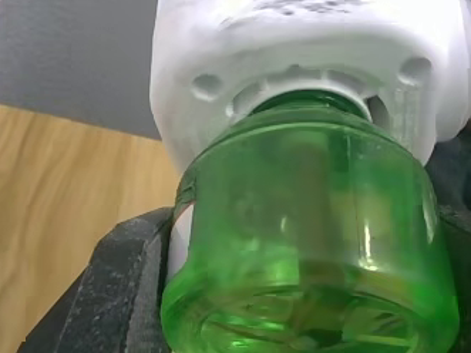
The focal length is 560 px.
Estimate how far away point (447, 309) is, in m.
0.074
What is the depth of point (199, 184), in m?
0.081
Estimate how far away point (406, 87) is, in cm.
9.5
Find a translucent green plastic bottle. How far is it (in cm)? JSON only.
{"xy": [315, 288], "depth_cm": 6.7}
